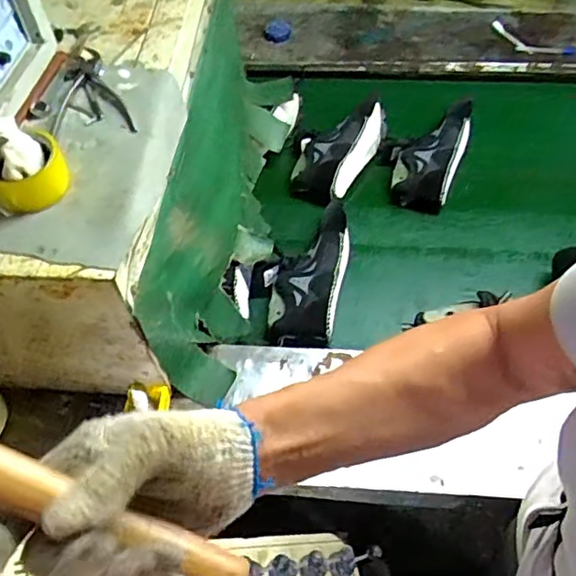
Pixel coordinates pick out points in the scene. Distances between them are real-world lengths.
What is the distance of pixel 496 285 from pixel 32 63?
0.88m

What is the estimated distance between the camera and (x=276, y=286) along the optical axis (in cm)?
105.9

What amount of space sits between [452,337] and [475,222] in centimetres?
83.5

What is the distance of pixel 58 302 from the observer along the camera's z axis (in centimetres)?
71.4

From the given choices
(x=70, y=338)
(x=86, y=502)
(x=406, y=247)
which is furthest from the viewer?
(x=406, y=247)

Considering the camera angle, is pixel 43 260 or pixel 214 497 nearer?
pixel 214 497

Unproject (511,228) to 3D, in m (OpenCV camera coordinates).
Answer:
(0.445, -0.118, 1.178)

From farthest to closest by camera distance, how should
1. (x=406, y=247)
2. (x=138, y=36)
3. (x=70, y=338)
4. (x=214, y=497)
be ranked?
(x=406, y=247) → (x=138, y=36) → (x=70, y=338) → (x=214, y=497)

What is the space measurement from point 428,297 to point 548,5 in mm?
1505

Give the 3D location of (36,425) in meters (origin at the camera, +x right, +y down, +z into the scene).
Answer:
(-0.406, 0.221, 0.953)

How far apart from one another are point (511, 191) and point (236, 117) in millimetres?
595

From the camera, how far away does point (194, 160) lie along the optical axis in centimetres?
95.9

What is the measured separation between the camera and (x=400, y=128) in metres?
1.33

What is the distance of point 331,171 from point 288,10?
575 mm

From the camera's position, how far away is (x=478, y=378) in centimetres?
44.6

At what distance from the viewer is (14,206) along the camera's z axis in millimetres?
715

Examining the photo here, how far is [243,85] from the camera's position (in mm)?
1172

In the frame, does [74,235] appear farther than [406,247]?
No

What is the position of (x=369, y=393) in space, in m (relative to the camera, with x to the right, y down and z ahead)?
(0.057, 0.075, 0.418)

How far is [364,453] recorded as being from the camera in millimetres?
418

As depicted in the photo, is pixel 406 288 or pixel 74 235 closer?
pixel 74 235

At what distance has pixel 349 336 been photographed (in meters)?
1.04

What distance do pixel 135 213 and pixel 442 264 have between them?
646mm
